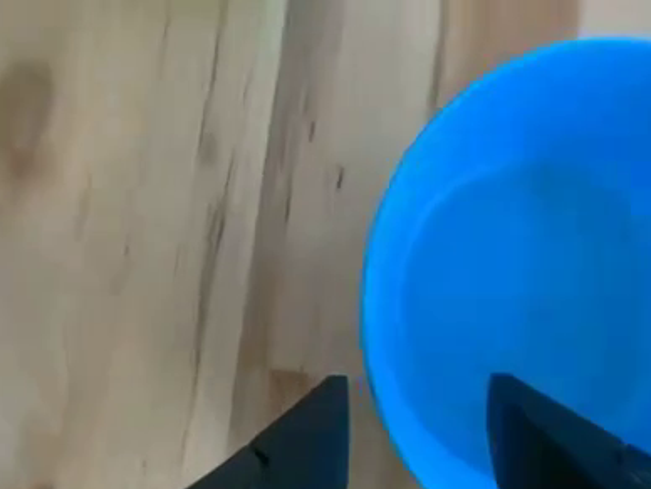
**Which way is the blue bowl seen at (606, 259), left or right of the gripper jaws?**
Easy: right.

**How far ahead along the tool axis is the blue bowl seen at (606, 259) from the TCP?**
6.3 centimeters forward.

